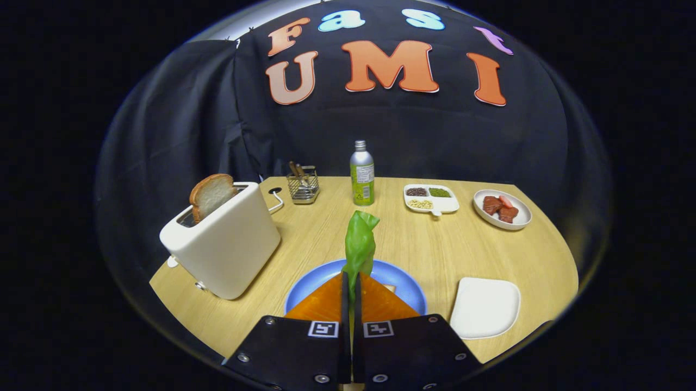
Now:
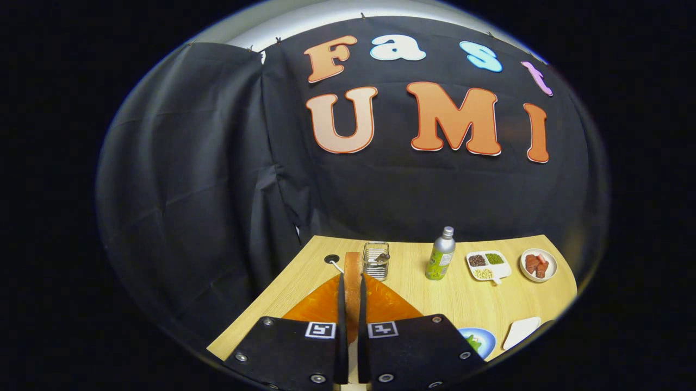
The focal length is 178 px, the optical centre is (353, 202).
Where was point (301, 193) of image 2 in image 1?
[264, 145]
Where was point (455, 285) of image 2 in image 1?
[384, 213]
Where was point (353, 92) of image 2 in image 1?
[299, 57]
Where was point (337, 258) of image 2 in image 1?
[279, 190]
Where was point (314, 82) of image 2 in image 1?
[272, 55]
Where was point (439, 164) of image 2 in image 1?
[374, 103]
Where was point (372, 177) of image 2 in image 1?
[316, 121]
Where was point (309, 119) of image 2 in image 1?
[267, 83]
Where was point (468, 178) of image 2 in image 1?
[406, 114]
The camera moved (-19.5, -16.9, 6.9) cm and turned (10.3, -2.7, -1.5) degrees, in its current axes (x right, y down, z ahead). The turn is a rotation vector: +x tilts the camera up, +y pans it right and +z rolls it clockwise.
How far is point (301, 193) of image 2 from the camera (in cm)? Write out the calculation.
Same point in image 1: (264, 145)
Lens distortion: too large to triangulate
Depth by eye ≈ 87.1 cm
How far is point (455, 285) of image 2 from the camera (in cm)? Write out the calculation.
Same point in image 1: (384, 213)
Lens distortion: too large to triangulate
Depth by eye ≈ 40.4 cm
